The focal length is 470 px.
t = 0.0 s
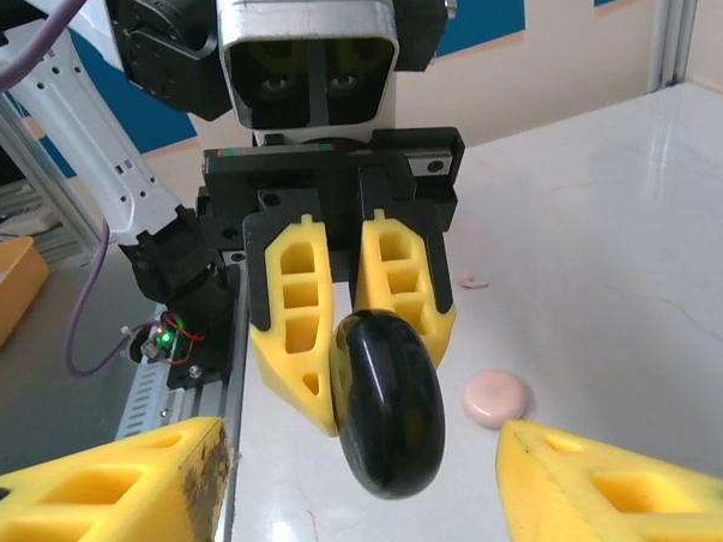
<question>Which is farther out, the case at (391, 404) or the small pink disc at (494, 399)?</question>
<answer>the small pink disc</answer>
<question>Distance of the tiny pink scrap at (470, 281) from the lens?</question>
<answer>about 0.508 m</answer>
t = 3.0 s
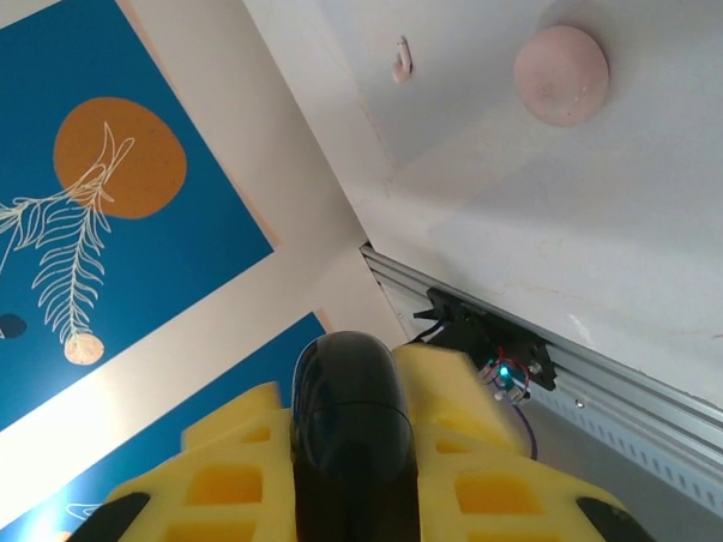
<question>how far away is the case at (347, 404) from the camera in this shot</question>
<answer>about 0.074 m</answer>
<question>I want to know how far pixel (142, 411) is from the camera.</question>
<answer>about 0.711 m</answer>
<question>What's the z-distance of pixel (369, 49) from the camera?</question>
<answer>about 0.397 m</answer>
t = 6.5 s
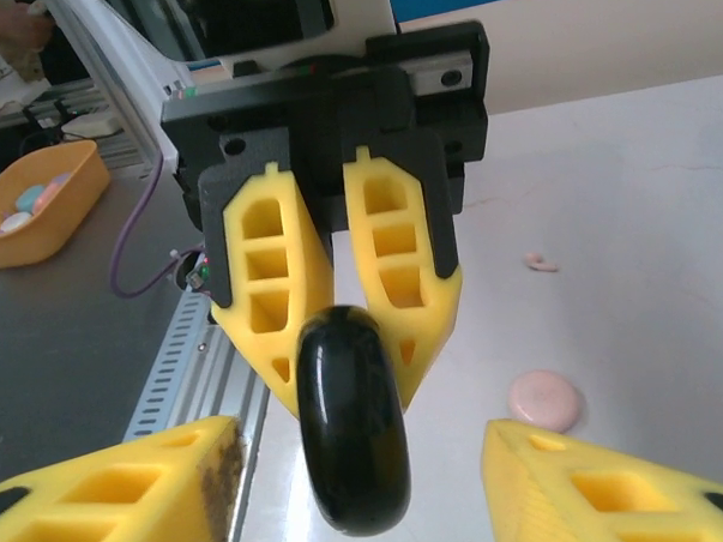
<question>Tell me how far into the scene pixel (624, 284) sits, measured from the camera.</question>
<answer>about 0.419 m</answer>
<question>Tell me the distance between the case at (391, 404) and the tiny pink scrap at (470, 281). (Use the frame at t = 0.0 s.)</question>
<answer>about 0.412 m</answer>
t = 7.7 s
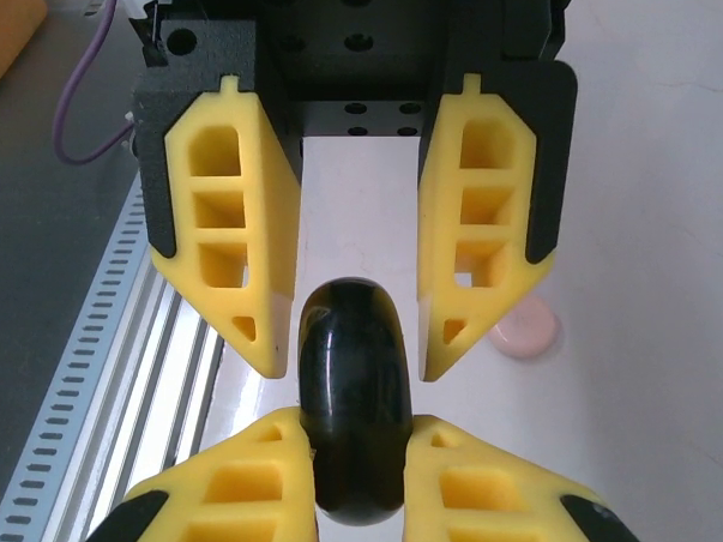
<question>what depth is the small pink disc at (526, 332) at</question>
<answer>about 0.333 m</answer>
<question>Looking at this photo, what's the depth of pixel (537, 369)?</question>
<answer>about 0.338 m</answer>
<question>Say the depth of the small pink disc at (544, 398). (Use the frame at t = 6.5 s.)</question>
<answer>about 0.341 m</answer>
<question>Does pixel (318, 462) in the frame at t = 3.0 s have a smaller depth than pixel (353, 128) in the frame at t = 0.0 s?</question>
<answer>yes</answer>
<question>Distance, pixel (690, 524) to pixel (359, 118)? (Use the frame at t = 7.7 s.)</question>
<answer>about 0.313 m</answer>
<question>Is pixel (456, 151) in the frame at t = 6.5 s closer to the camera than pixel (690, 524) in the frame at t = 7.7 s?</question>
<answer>yes</answer>
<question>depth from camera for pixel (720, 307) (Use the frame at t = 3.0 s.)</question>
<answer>about 0.251 m</answer>
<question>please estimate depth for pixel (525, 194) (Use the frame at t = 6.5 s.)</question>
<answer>about 0.534 m</answer>
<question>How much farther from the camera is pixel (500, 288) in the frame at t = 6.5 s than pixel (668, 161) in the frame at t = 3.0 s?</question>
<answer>0.222 m</answer>
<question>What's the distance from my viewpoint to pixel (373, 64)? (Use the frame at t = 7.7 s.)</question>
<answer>about 0.118 m</answer>
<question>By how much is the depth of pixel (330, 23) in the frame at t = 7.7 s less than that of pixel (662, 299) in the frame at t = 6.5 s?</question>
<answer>0.297 m</answer>
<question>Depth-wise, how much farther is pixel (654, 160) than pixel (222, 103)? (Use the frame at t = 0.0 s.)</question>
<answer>about 0.342 m</answer>
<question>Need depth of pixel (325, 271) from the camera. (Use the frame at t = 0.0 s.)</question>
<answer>about 0.146 m</answer>
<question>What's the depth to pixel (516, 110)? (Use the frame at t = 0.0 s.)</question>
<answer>about 0.798 m</answer>
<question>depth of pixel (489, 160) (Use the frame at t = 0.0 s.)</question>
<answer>about 0.699 m</answer>
